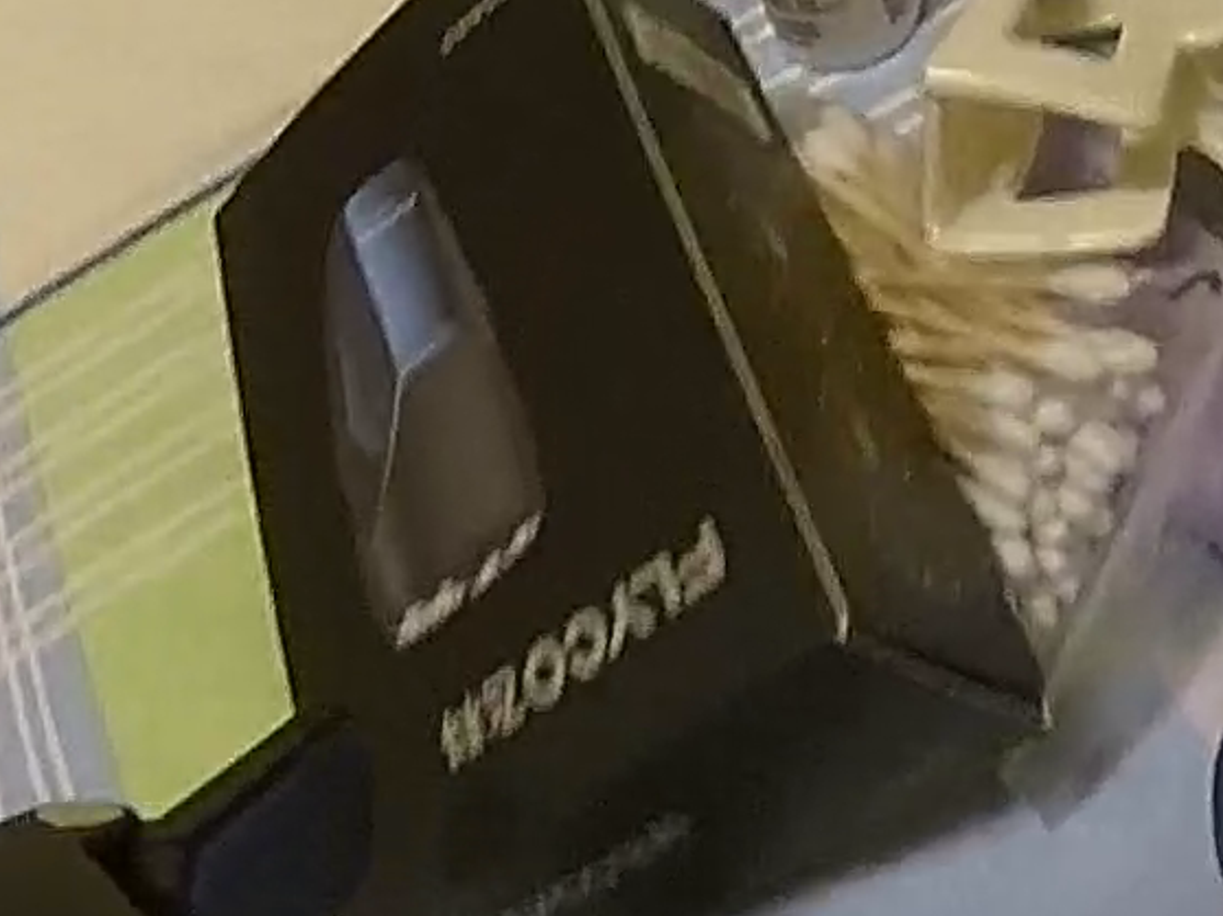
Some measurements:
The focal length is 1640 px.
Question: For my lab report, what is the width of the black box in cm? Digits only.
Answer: 8.5

